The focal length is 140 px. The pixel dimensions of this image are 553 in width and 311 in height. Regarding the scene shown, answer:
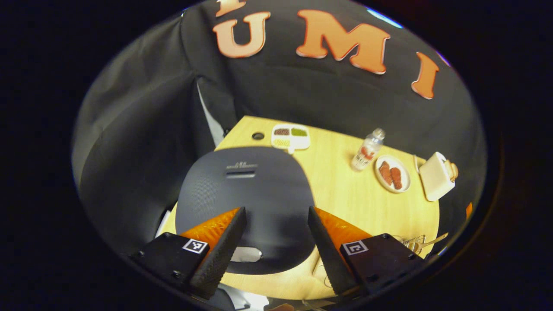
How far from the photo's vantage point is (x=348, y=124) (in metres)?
0.58

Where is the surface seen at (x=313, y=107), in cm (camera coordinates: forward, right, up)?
(59.1, 17.8, 26.3)

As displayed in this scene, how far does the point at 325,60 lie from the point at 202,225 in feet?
2.05

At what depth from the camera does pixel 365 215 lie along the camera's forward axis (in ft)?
1.05

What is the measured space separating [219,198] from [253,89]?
2.140 ft

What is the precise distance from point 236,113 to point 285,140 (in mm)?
532

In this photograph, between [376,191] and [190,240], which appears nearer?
[190,240]

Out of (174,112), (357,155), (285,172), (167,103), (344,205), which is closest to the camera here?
(285,172)

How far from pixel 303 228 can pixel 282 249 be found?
0.04 meters

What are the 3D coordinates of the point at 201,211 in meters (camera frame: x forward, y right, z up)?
(0.170, -0.111, -0.092)

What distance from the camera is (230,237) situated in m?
0.09

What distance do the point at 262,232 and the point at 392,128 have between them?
67.6 cm

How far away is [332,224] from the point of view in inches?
4.16

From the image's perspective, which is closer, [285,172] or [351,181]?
[285,172]

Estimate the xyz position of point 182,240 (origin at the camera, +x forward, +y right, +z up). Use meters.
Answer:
(0.063, -0.065, -0.066)

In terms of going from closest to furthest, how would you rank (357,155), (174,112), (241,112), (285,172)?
(285,172), (357,155), (174,112), (241,112)

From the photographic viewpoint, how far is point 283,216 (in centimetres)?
17.4

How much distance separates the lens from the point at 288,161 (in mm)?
254

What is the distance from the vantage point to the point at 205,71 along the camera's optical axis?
2.041 ft

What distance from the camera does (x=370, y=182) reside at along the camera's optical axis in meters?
0.42

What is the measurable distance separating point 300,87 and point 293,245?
62.5 cm

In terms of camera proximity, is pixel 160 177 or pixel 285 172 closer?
pixel 285 172

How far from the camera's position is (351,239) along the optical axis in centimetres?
7.6
